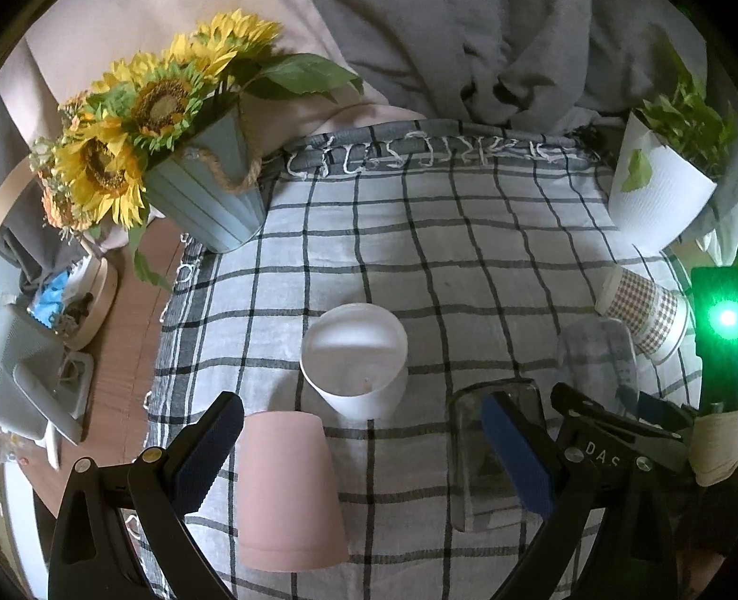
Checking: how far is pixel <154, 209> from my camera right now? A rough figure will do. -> 16 in
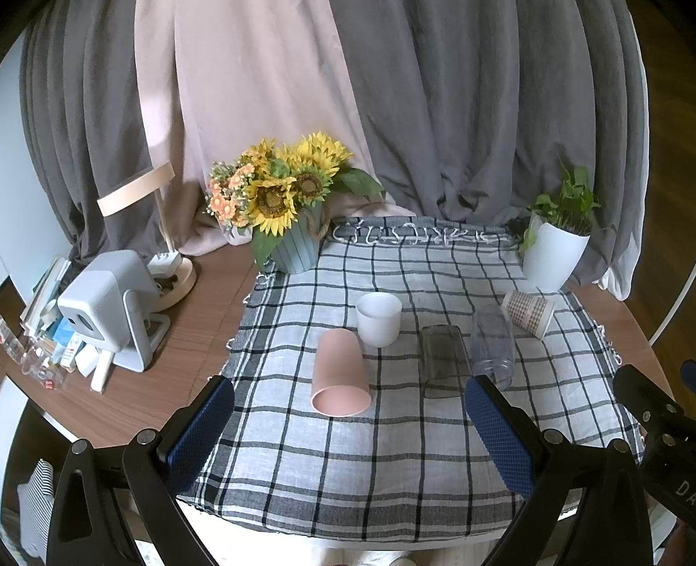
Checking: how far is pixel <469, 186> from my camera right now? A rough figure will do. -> 22 in
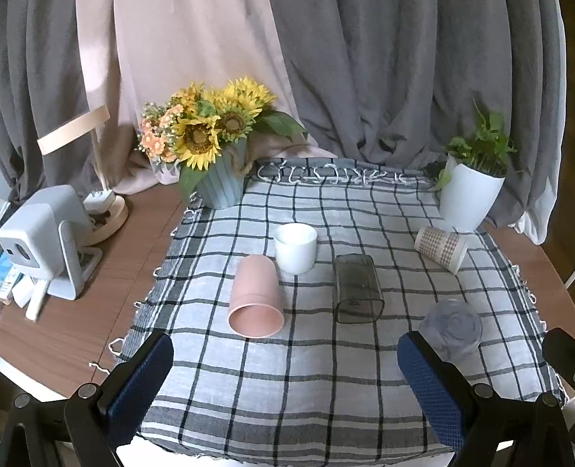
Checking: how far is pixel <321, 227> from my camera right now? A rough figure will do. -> 21 in
